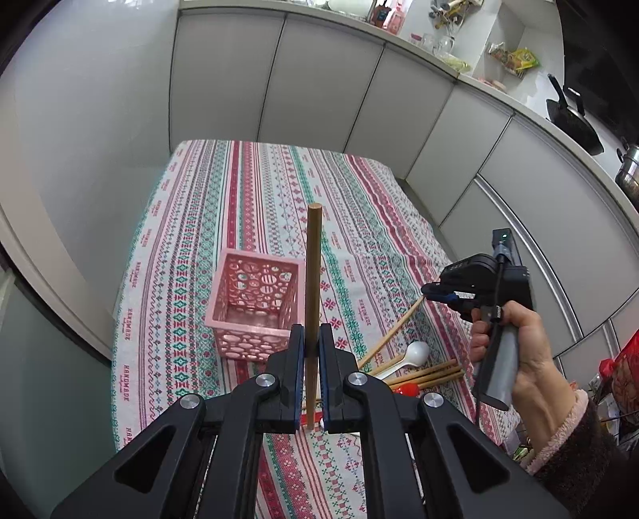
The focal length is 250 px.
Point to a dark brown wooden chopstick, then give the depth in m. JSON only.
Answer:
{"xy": [312, 279], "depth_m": 0.098}

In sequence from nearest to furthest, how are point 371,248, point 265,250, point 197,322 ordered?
point 197,322 → point 265,250 → point 371,248

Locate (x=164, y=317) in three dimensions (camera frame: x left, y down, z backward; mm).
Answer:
(178, 57, -253)

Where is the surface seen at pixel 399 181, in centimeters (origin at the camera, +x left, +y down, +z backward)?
(-48.9, -49.4, -125.2)

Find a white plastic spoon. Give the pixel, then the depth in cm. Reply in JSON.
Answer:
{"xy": [412, 355], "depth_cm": 30.1}

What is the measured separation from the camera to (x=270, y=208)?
1.405 ft

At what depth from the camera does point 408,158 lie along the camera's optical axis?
1.132 meters

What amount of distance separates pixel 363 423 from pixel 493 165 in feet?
3.376

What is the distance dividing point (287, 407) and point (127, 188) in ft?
2.601

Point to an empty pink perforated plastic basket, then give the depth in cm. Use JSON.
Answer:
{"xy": [256, 303], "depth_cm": 28.0}

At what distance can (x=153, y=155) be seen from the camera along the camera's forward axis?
2.329 ft

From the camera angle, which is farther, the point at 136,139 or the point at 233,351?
the point at 136,139

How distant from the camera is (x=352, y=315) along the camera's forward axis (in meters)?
0.332

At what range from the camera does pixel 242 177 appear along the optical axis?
0.467 meters

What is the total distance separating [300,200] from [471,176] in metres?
0.803

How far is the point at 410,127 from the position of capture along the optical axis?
0.978 metres

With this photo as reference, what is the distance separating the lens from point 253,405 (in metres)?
0.062

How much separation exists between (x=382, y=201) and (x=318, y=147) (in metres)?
0.645

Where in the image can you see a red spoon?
(407, 389)

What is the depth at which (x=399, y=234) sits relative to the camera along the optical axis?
485mm

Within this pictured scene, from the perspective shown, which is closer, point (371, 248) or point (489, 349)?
point (489, 349)
